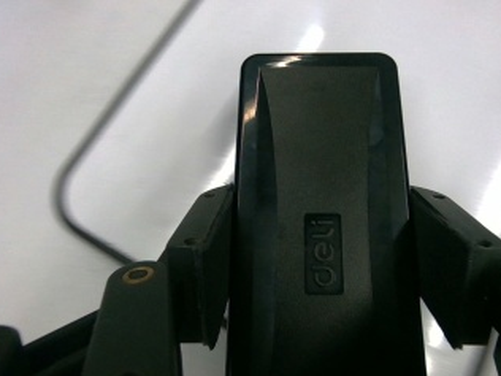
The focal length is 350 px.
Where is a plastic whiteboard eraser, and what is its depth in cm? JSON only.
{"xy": [319, 238], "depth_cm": 8.0}
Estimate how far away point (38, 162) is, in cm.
14.0
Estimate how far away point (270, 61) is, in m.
0.09
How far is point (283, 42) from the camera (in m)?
0.15
